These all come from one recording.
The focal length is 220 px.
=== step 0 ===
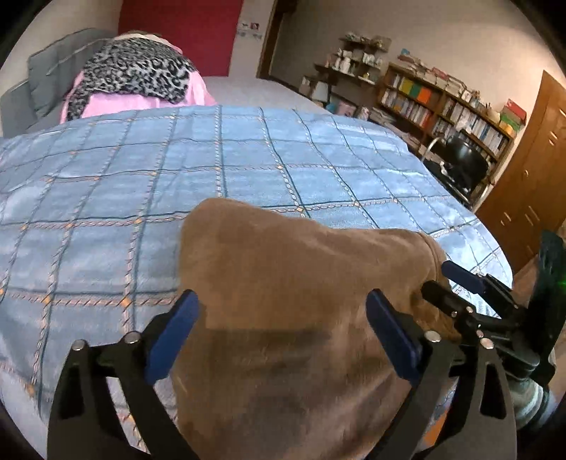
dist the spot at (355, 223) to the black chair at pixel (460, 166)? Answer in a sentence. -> I get 1510 millimetres.
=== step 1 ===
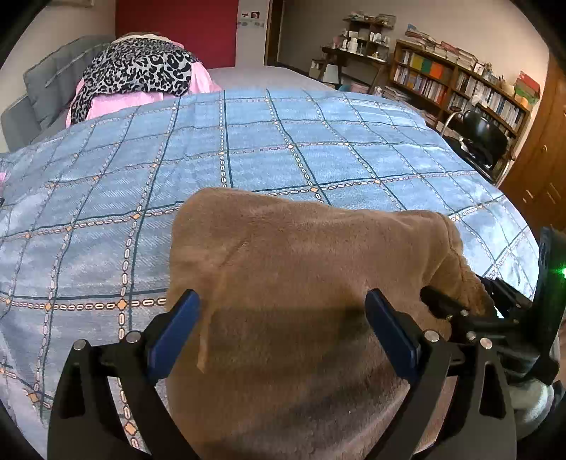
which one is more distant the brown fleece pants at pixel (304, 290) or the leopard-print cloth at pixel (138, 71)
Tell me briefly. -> The leopard-print cloth, by depth.
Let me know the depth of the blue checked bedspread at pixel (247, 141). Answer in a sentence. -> The camera is 395 millimetres from the blue checked bedspread at pixel (247, 141).
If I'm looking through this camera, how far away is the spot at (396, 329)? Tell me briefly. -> 75 millimetres from the camera.
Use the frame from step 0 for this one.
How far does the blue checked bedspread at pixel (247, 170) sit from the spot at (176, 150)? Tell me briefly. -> Somewhere around 173 millimetres.
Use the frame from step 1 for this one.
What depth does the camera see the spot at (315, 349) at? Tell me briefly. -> Estimated at 105 millimetres.
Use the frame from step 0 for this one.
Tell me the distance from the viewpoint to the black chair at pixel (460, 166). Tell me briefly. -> 1152 millimetres.
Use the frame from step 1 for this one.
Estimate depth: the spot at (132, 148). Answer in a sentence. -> It's roughly 355 millimetres from the lens.
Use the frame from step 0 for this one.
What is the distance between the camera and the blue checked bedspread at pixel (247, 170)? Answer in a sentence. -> It's about 410 millimetres away.
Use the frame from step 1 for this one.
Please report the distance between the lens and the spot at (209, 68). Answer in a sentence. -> Its depth is about 2328 millimetres.
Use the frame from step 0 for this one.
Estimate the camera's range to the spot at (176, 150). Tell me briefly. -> Around 410 millimetres.
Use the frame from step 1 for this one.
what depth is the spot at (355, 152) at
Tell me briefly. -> Somewhere near 410 millimetres.
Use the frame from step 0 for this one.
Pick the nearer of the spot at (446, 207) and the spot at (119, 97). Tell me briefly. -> Going with the spot at (446, 207).
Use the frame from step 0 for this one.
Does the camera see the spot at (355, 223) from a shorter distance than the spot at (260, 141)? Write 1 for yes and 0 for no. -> 1
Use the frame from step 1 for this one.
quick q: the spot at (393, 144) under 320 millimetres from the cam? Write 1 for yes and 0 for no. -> 0
